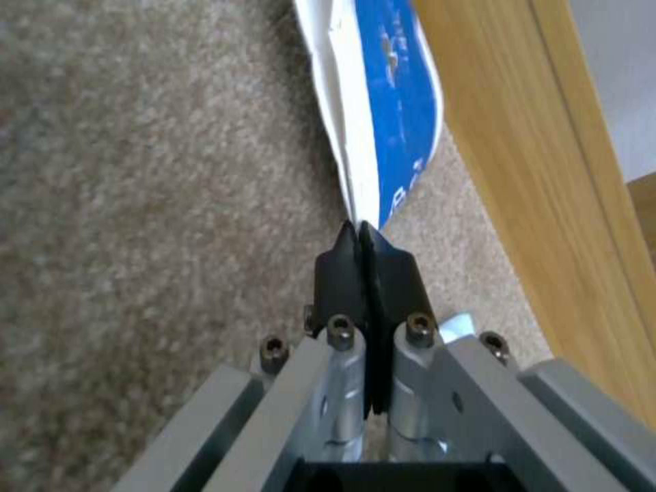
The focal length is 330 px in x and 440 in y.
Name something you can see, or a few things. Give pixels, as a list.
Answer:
- blue-white packet (383, 102)

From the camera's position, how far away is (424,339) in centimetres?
9.3

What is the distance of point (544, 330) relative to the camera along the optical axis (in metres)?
0.334
